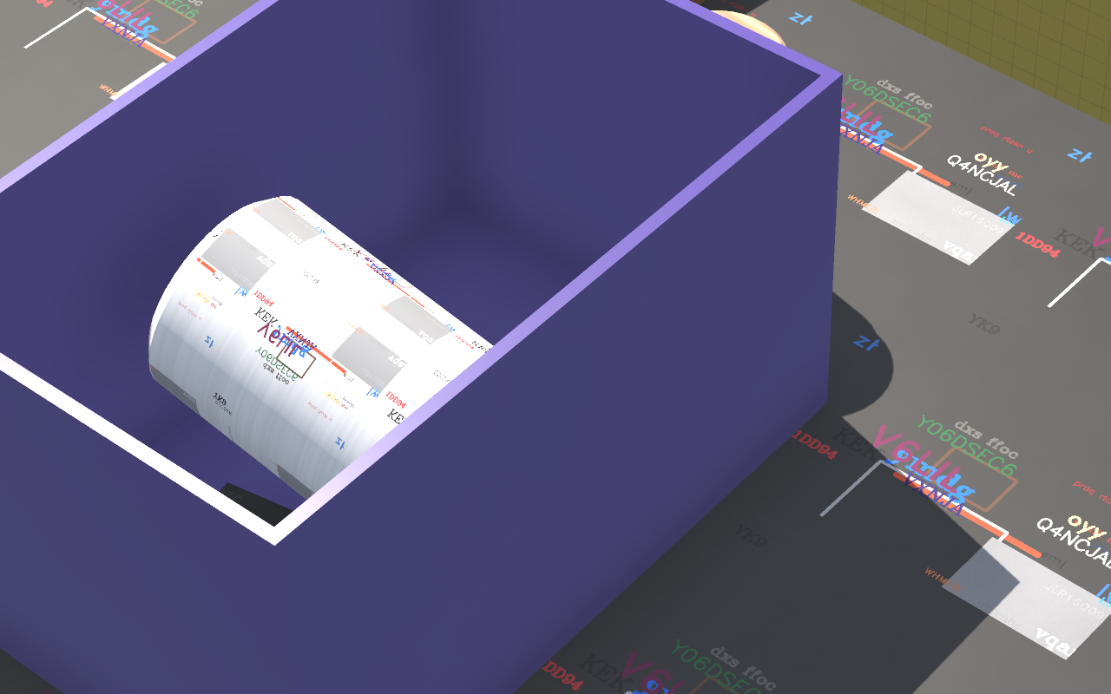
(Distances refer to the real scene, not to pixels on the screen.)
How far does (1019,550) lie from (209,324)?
1.061 ft

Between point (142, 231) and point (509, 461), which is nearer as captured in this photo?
point (509, 461)

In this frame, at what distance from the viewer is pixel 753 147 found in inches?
43.04

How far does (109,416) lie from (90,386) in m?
0.022

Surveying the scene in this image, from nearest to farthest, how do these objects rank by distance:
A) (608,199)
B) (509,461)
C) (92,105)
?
(509,461) → (608,199) → (92,105)

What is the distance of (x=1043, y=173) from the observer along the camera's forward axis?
1.339 m

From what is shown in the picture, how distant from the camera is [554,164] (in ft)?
4.143

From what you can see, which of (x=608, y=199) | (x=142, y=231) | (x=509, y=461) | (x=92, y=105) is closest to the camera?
(x=509, y=461)

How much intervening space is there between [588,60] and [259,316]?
0.189 m

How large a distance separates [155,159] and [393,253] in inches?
7.03

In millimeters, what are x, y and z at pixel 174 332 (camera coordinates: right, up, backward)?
(-139, 5, -1118)

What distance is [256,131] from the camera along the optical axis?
46.82 inches

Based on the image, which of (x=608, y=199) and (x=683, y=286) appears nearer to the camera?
(x=683, y=286)

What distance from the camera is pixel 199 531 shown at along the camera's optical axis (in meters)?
0.990

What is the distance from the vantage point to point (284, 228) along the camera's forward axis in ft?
3.688

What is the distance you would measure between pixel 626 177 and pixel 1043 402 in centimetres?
19.2

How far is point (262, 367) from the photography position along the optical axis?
110.3 centimetres

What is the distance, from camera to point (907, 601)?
45.73 inches

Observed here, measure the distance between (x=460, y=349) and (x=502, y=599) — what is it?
0.091 metres

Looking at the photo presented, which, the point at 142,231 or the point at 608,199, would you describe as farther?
the point at 608,199

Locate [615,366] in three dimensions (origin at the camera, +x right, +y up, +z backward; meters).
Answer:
(0.021, -0.007, -1.085)

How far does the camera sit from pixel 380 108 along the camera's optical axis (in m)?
1.248

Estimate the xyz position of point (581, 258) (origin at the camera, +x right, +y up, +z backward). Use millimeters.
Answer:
(11, 37, -1287)
